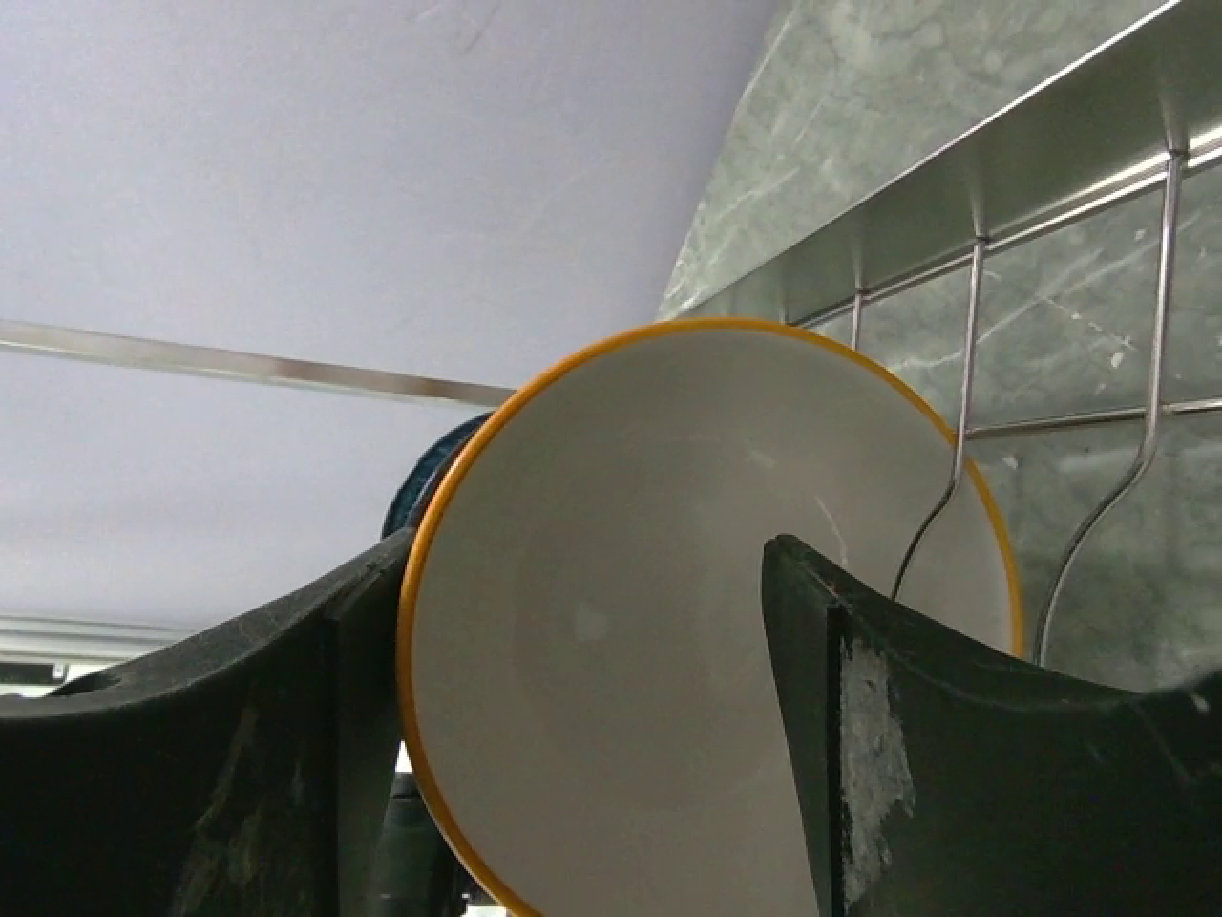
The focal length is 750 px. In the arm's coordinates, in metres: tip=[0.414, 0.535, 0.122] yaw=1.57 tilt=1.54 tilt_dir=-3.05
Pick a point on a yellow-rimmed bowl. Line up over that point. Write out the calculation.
Yellow-rimmed bowl: at (667, 650)
Going straight down, the gripper lands at: (1030, 601)
Error right in the image ≈ -0.001 m
Error up in the image ≈ -0.021 m
Image right, in the arm's axes = (cos(yaw), sin(yaw)) = (cos(1.57), sin(1.57)) = (0.001, 1.000)
Image up, in the arm's axes = (-sin(yaw), cos(yaw)) = (-1.000, 0.001)
Move = error right × image right + error up × image up = -0.001 × (0.001, 1.000) + (-0.021) × (-1.000, 0.001) = (0.021, -0.001) m
Goal = tip + move = (0.414, 0.535) + (0.021, -0.001) = (0.435, 0.534) m
Distance to move = √(0.021² + (-0.001)²) = 0.021 m
Lined up before the move (within 0.02 m)? 0.021 ≥ 0.02, so no
